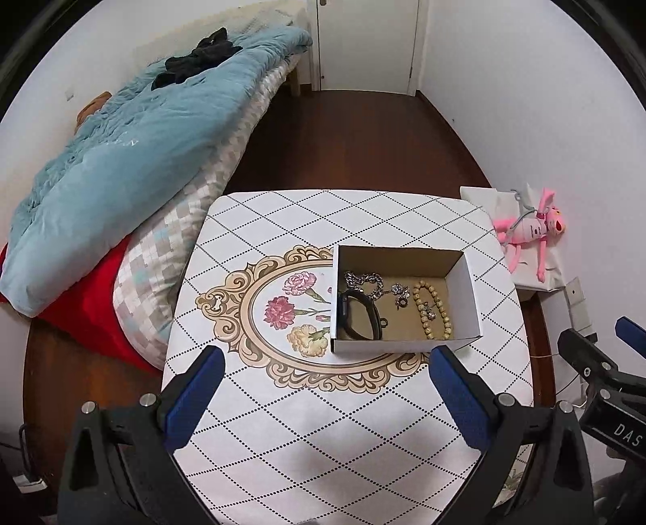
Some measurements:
Operator: Can you measure the surface at [206, 449] to the patterned table at [307, 436] in millimeters? Spell it out.
Robot: one hundred thirty-nine millimetres
Operator: depth of the surface at [206, 449]
Answer in millimeters. Spell it out.
Robot: two hundred thirty-six millimetres
Operator: Need to know if the surface at [340, 91] is further from the camera than the patterned table at [307, 436]. Answer yes or no.
Robot: yes
Operator: What's the distance to the open cardboard box at [468, 291] from the camera position in millimeters? Spell it out.
Robot: two hundred seventy-six millimetres
Operator: In terms of distance from the camera, does the surface at [290, 173] exceed the surface at [468, 386]? Answer yes or no.
Robot: yes
Operator: Determine the distance from the open cardboard box at [468, 291] to the surface at [468, 386]. Answer in millimeters. Spell it out.
Robot: two hundred forty-two millimetres
